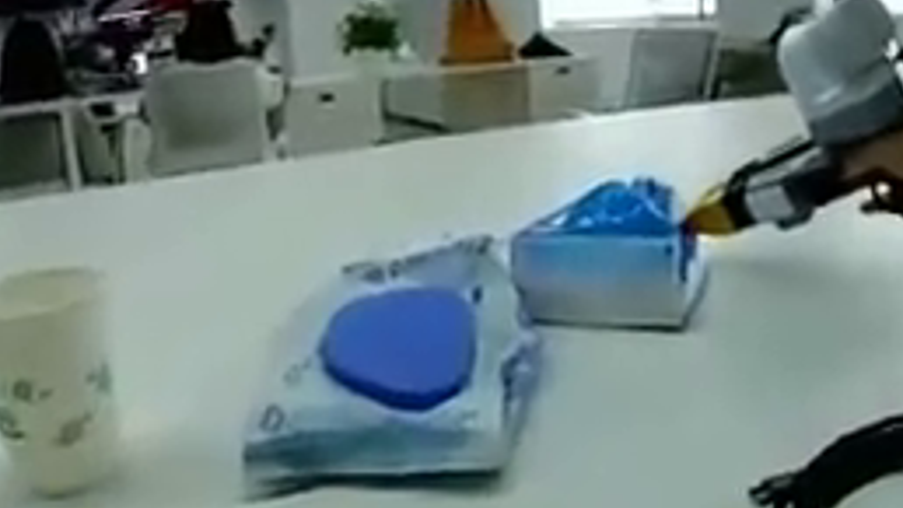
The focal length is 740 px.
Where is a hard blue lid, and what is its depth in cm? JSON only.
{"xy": [400, 345], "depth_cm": 36.4}
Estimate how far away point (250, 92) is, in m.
2.731
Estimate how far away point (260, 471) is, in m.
0.280
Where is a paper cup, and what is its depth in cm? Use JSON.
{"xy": [33, 345], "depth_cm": 25.5}
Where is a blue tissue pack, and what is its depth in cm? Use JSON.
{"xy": [610, 261], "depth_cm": 40.7}
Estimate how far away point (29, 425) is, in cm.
25.9
